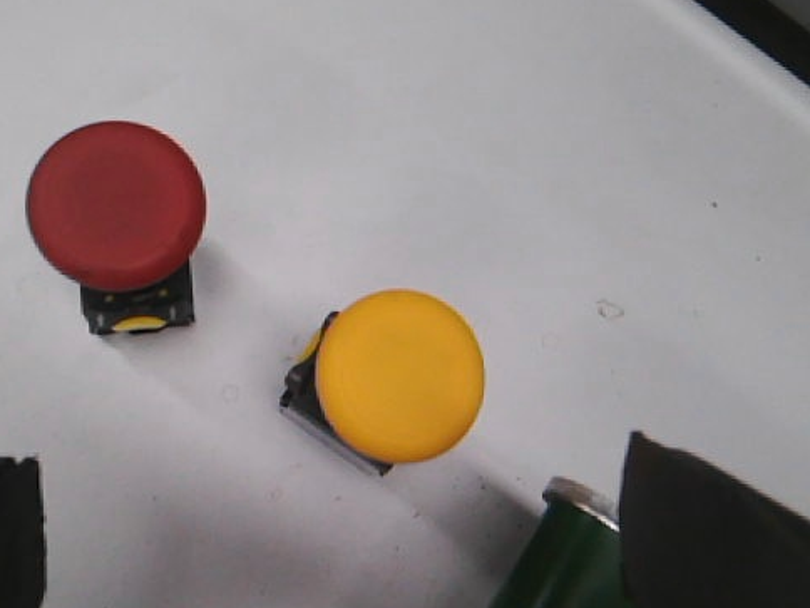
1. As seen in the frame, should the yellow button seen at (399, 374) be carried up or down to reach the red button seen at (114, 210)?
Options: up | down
up
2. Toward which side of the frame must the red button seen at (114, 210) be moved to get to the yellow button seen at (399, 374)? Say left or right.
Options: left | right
right
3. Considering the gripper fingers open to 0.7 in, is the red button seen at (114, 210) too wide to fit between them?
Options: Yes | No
Yes
